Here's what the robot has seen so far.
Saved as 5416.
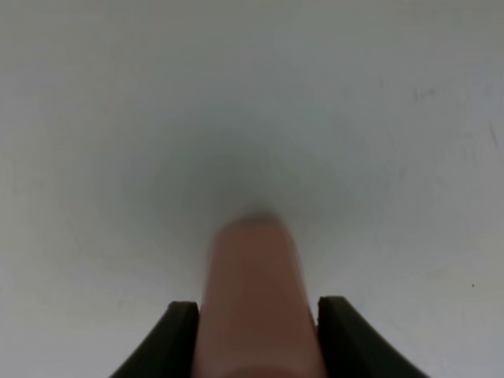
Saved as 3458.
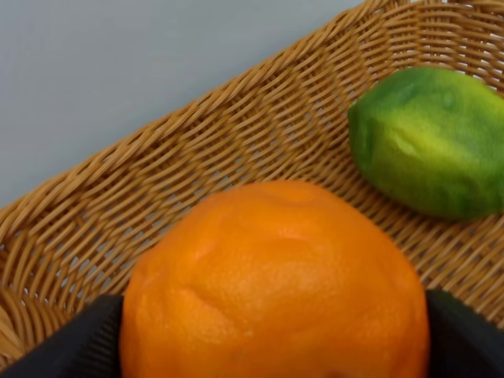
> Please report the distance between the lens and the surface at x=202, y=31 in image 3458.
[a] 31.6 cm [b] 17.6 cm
a
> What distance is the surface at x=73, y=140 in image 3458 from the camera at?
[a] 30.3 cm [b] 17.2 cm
a
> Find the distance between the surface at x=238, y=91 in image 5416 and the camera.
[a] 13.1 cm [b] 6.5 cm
a
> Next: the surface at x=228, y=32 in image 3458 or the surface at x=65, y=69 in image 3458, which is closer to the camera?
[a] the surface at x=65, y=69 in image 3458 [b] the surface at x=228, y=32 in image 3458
a
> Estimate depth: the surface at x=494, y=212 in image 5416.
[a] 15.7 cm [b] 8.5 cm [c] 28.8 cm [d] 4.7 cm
a
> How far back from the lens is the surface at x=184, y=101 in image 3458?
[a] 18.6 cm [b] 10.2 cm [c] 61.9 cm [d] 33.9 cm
d
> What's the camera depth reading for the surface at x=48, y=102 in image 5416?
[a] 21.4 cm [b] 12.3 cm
b
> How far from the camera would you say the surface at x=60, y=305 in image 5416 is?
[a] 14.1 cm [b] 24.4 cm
a
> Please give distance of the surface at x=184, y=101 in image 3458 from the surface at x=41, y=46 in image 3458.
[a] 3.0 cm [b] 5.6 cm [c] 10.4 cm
c
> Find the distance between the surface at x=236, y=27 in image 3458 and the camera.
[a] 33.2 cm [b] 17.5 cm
a
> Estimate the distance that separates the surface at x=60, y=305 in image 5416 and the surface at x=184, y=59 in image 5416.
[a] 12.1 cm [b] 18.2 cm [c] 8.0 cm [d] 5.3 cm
c
